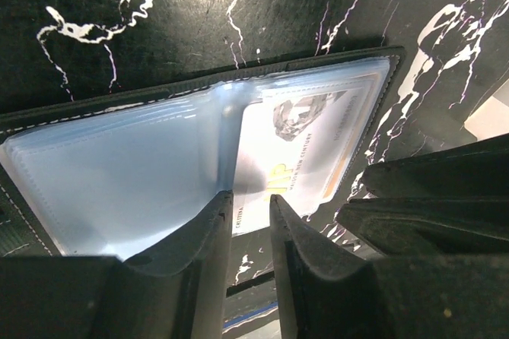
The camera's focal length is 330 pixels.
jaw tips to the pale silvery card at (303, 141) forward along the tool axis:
15 millimetres
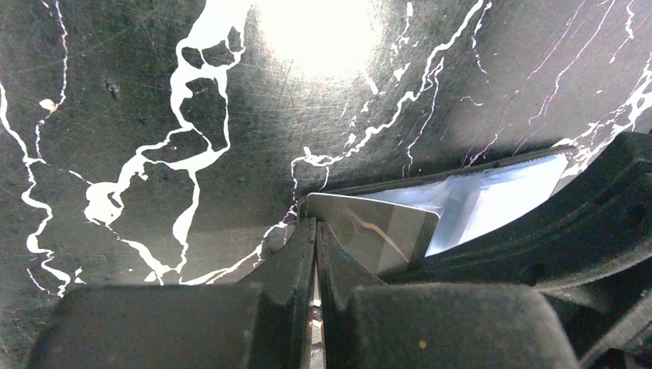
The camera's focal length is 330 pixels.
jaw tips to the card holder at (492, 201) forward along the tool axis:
26 millimetres
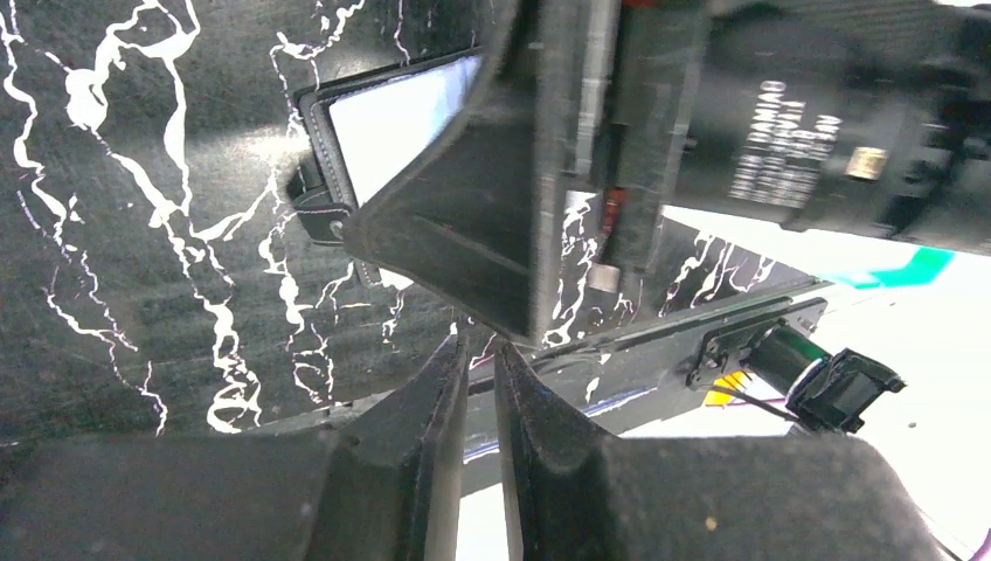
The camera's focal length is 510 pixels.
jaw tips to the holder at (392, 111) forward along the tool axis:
124 millimetres
